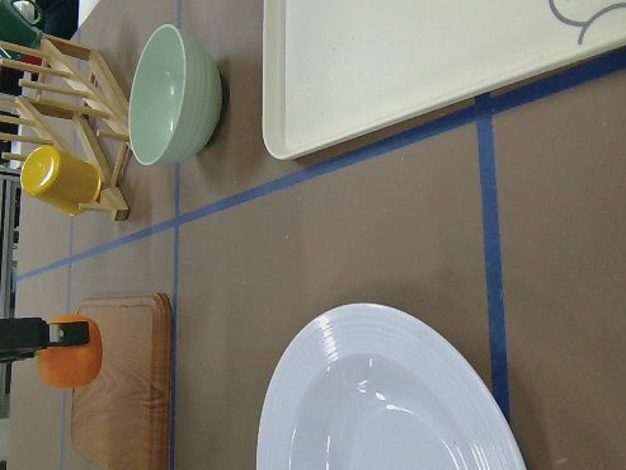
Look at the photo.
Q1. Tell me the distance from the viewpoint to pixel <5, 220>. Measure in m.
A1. 1.806 m

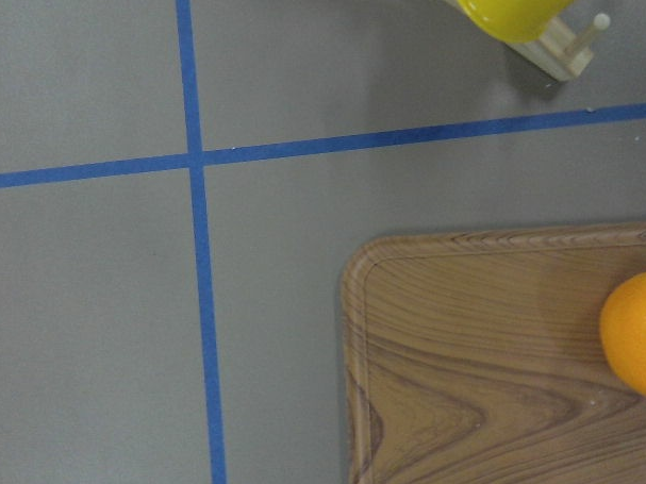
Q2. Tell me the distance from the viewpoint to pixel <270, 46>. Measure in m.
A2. 0.341 m

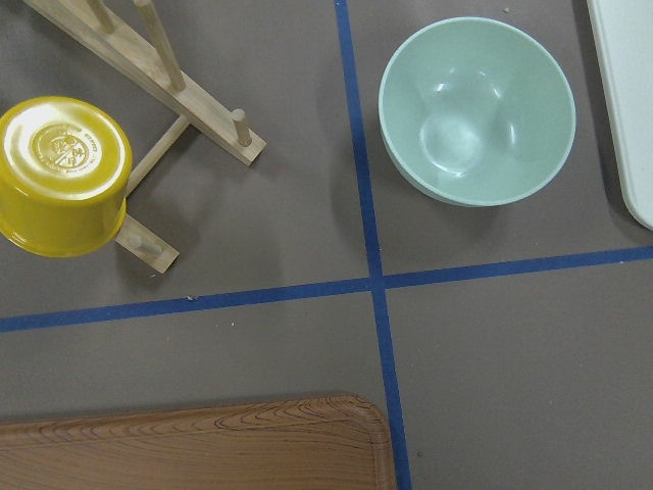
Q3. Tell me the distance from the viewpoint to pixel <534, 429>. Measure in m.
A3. 0.343 m

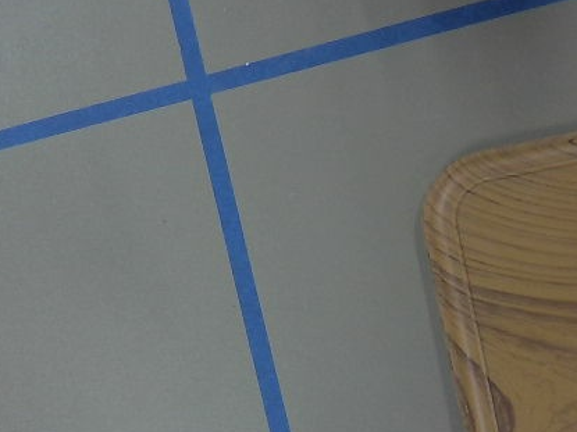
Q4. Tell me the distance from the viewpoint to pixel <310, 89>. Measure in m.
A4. 0.321 m

